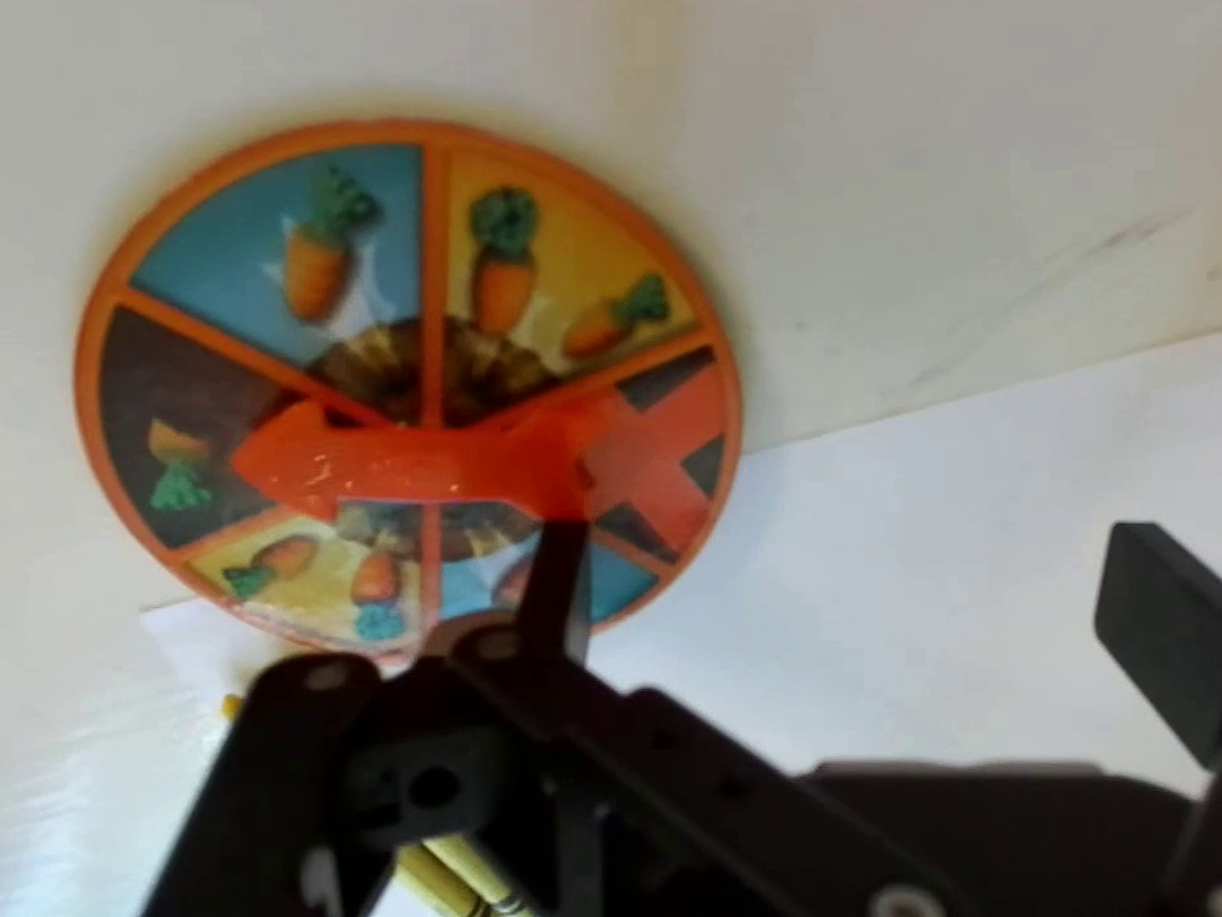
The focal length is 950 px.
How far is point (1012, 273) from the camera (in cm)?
14.6
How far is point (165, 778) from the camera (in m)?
0.186
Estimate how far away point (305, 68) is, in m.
0.117
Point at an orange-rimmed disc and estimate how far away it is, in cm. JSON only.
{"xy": [388, 276], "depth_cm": 13.1}
